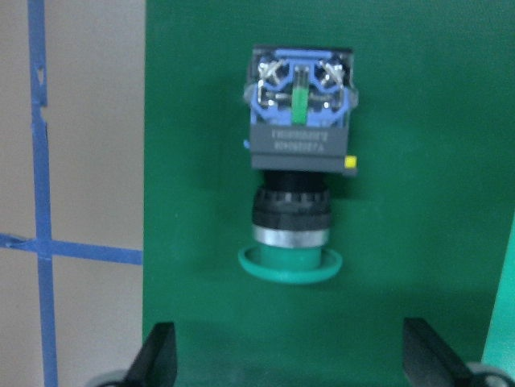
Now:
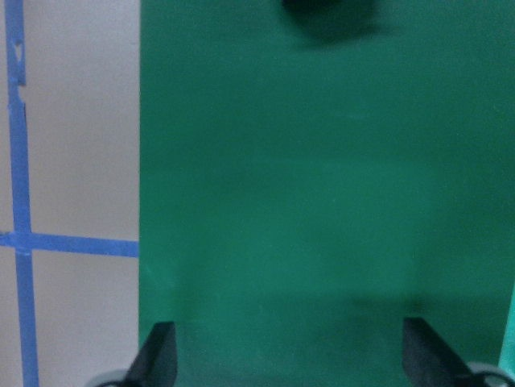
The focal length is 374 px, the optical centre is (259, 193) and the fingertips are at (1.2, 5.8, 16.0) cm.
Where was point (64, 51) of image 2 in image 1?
[82, 75]
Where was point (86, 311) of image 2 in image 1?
[100, 313]
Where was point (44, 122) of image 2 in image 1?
[63, 141]
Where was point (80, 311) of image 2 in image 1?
[94, 312]
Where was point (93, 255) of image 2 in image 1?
[107, 262]
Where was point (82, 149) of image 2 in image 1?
[96, 164]
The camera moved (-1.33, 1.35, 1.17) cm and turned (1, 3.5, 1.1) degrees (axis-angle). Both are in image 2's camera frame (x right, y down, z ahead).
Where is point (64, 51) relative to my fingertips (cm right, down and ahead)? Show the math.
Same point in image 1: (82, 75)
Lens distortion: small
With the camera's turn undone = (82, 75) rotated by (-1, -3.5, -1.1) degrees = (52, 82)
Disparity in y = 82 − 51 = 31 px
Pixels from centre = 82 − 193 = -111 px
Depth = (focal length × move down − pixels from centre × move ahead) ÷ disparity = (374 × 1.35 − (-111) × 1.17) ÷ 31 = (504.9 − (-129.87)) ÷ 31 = 634.77 ÷ 31 = 20.5 cm
Right of the camera = (x − centre x) × depth ÷ focal length = (64 − 259) × 20.5 ÷ 374 = -10.7 cm
Down from the camera = (y − centre y) × depth ÷ focal length = (51 − 193) × 20.5 ÷ 374 = -7.8 cm
From the fingertips = (right, down, depth) − fingertips = (-10.7, -7.8, 20.5) − (1.2, 5.8, 16.0) = (-11.9, -13.6, 4.5) cm
Between the fingers? no
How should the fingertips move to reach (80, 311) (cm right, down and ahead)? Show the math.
Same point in image 1: (94, 312)
Lens distortion: small
With the camera's turn undone = (94, 312) rotated by (-1, -3.5, -1.1) degrees = (67, 326)
Disparity in y = 326 − 311 = 15 px
Pixels from centre = 326 − 193 = 133 px
Depth = (focal length × move down − pixels from centre × move ahead) ÷ disparity = (374 × 1.35 − 133 × 1.17) ÷ 15 = (504.9 − 155.61) ÷ 15 = 349.29 ÷ 15 = 23.3 cm
Right of the camera = (x − centre x) × depth ÷ focal length = (80 − 259) × 23.3 ÷ 374 = -11.2 cm
Down from the camera = (y − centre y) × depth ÷ focal length = (311 − 193) × 23.3 ÷ 374 = 7.4 cm
From the fingertips = (right, down, depth) − fingertips = (-11.2, 7.4, 23.3) − (1.2, 5.8, 16.0) = (-12.4, 1.6, 7.3) cm
Between the fingers? no
